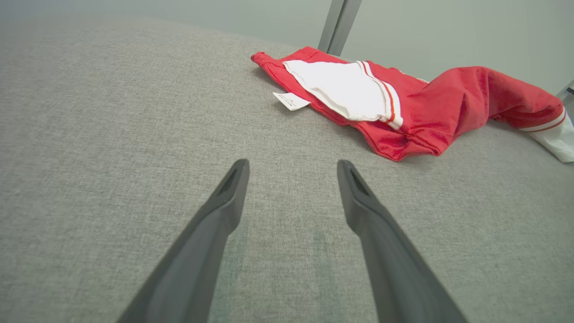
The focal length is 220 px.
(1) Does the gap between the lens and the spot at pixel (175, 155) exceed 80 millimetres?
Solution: yes
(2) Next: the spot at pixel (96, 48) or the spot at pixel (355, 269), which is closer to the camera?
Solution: the spot at pixel (355, 269)
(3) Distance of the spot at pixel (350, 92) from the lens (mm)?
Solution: 220 millimetres
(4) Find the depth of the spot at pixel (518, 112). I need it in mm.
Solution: 283 millimetres
